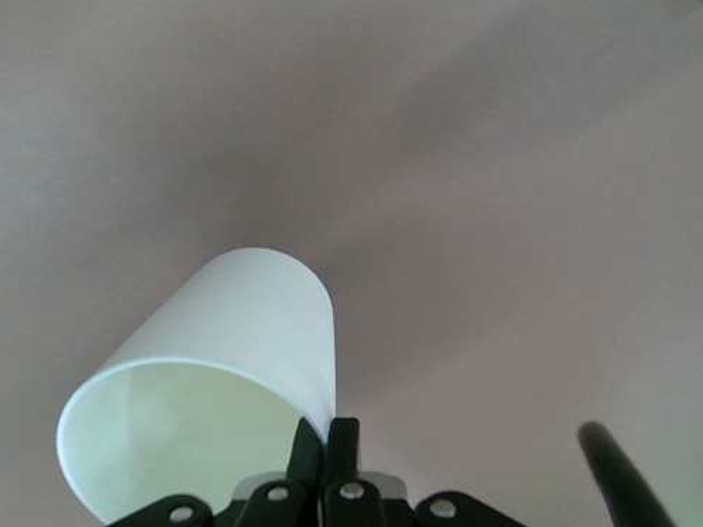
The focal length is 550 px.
What's the depth of the spot at pixel (x=123, y=192) in this frame? Reply in plain English.
Around 32.1 centimeters.
Estimate the distance from the camera to the spot at pixel (x=633, y=386). Reply in plain English.
39.1 centimeters, roughly.
Which has the larger depth value, the spot at pixel (x=497, y=489) or the spot at pixel (x=536, y=374)? Reply in plain English.
The spot at pixel (x=497, y=489) is farther.
Depth of the spot at pixel (x=155, y=370) from the viewer? Reply in plain English.
Looks like 19.5 centimeters.
